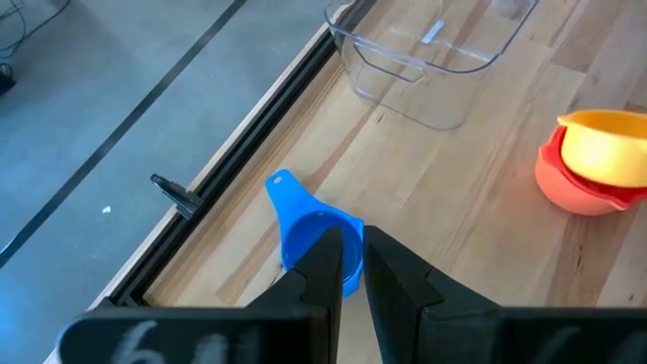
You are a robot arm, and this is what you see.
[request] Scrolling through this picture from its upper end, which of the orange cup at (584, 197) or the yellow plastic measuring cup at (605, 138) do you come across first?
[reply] The yellow plastic measuring cup.
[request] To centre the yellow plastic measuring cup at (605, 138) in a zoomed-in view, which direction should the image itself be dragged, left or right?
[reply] Left.
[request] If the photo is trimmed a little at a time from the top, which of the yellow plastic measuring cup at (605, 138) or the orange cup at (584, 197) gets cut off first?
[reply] The yellow plastic measuring cup.
